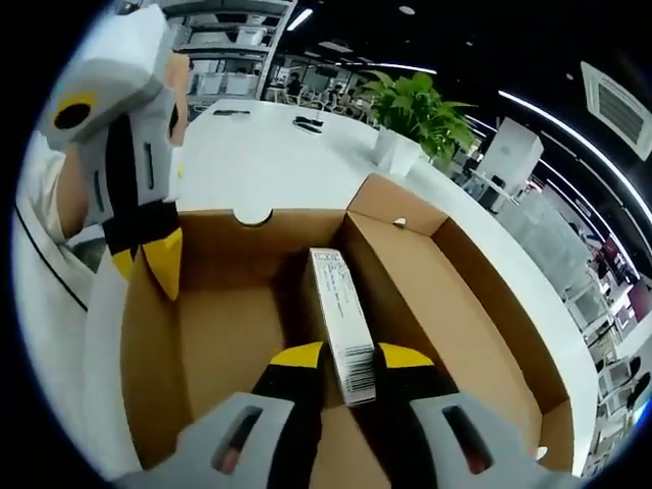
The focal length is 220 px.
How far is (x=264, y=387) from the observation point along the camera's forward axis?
67mm

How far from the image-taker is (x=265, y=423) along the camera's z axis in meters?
0.049

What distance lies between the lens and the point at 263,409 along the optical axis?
56 mm

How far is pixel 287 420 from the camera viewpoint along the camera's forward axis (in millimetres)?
54

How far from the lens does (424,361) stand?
0.081m

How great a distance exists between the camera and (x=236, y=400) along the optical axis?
0.185ft

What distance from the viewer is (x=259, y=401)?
59mm
